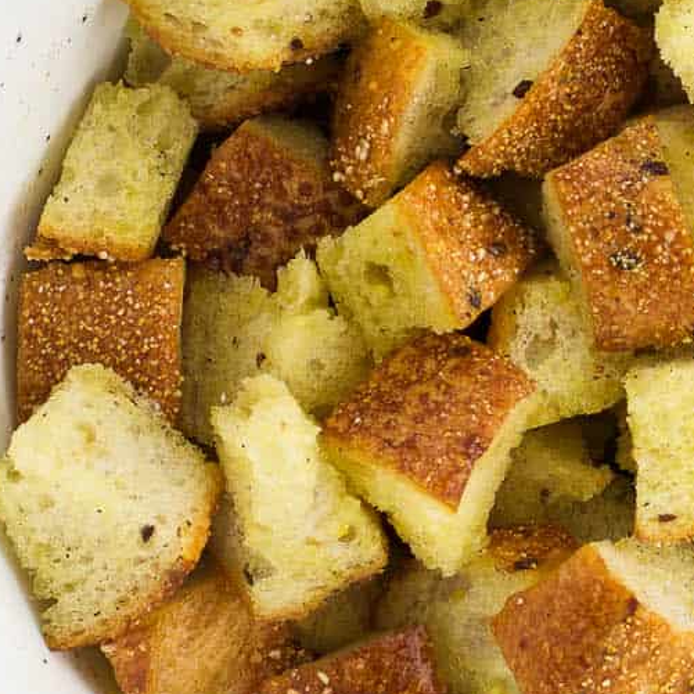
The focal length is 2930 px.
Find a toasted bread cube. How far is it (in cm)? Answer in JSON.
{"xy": [101, 507], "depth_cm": 44.7}
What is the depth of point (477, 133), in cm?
46.6
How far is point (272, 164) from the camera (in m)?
0.470
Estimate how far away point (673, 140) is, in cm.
46.8
